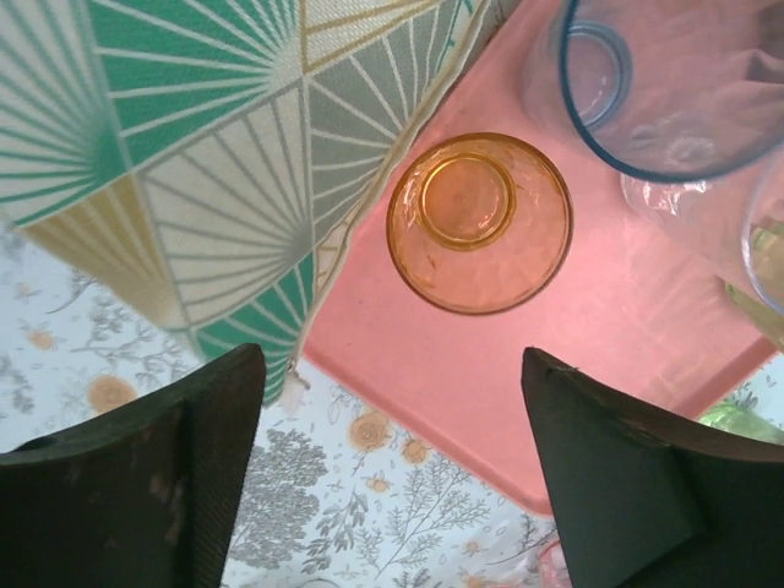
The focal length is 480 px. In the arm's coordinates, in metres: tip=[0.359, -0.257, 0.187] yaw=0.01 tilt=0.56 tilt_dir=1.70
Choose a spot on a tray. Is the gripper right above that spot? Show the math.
Tray: pixel (632, 311)
Where the gripper would land: (405, 281)
Offset right in the picture ≈ 0.146 m
Offset up in the picture ≈ -0.046 m
Picture right, in the arm's axes = (cos(yaw), sin(yaw)) = (cos(0.01), sin(0.01)) = (1.000, 0.010)
Picture up, in the arm's axes = (-sin(yaw), cos(yaw)) = (-0.010, 1.000)
Move = offset right × picture right + offset up × picture up = 0.146 × (1.000, 0.010) + (-0.046) × (-0.010, 1.000) = (0.146, -0.045) m
Target = tip + move = (0.359, -0.257) + (0.146, -0.045) = (0.505, -0.302) m
Distance to move = √(0.146² + (-0.045)²) = 0.153 m
Lined up (within 0.02 m)? 0.153 ≥ 0.02, so no
